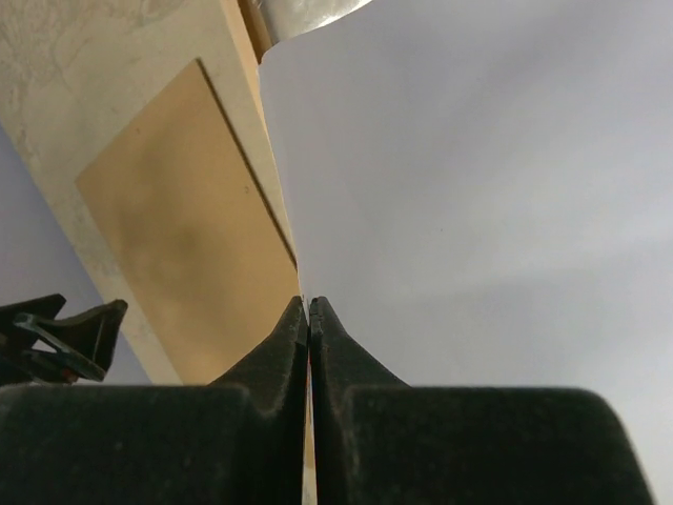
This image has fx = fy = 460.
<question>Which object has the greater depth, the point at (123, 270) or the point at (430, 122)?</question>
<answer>The point at (123, 270)</answer>
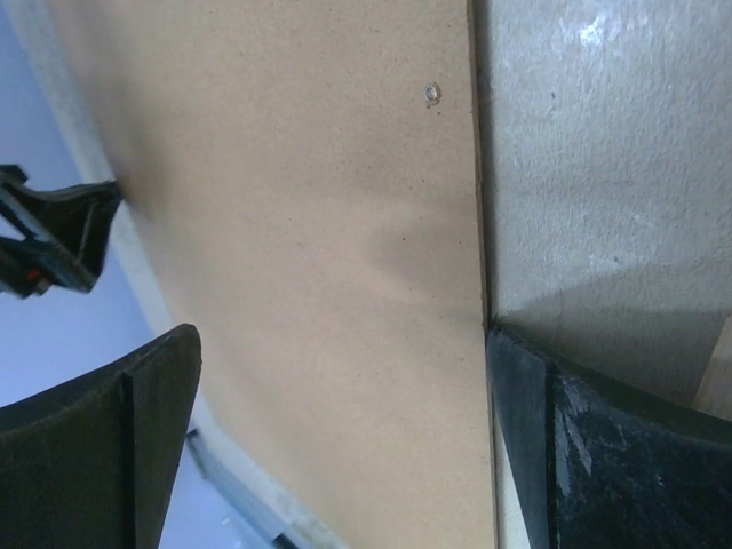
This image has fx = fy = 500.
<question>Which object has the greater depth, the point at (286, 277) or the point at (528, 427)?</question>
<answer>The point at (286, 277)</answer>
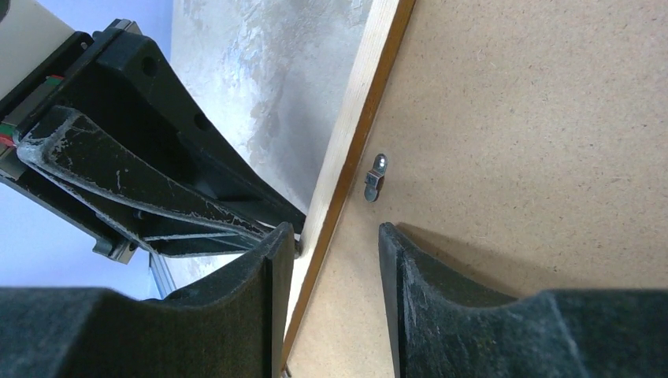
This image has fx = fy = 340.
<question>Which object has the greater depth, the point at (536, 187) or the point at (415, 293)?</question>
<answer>The point at (536, 187)</answer>
